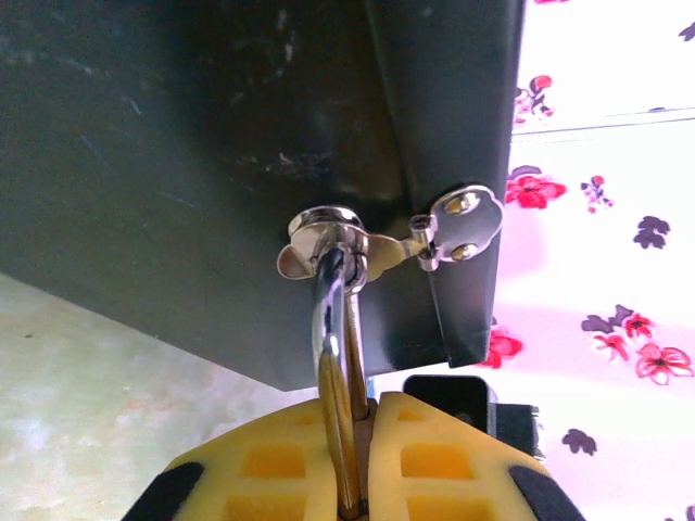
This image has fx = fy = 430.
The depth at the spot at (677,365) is 59 centimeters.
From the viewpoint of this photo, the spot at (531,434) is 19 centimeters away.
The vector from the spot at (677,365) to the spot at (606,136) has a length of 38 centimeters.
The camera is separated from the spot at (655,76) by 63 centimeters.
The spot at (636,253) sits 65 centimeters from the camera.
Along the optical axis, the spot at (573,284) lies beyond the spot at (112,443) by 52 centimeters.
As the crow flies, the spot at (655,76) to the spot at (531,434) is 67 centimeters.
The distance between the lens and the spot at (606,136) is 72 centimeters.
